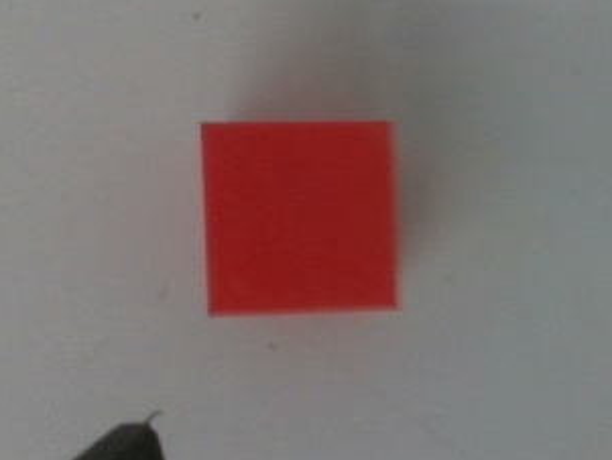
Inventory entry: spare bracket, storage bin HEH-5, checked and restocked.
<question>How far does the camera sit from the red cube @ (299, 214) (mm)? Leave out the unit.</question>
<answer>242</answer>
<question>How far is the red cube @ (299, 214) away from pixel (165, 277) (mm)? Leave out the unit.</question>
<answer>68</answer>
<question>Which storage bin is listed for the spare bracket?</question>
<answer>The spare bracket is listed in storage bin HEH-5.</answer>
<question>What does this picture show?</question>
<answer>It shows a red, square-faced block on a light grey surface, with part of something dark at the bottom edge.</answer>
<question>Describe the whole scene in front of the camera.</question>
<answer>A plain red block with a square face sits on a pale grey surface, with soft shadows around it. The surface has a few small dark specks. A dark, blurry shape pokes in at the bottom left edge.</answer>
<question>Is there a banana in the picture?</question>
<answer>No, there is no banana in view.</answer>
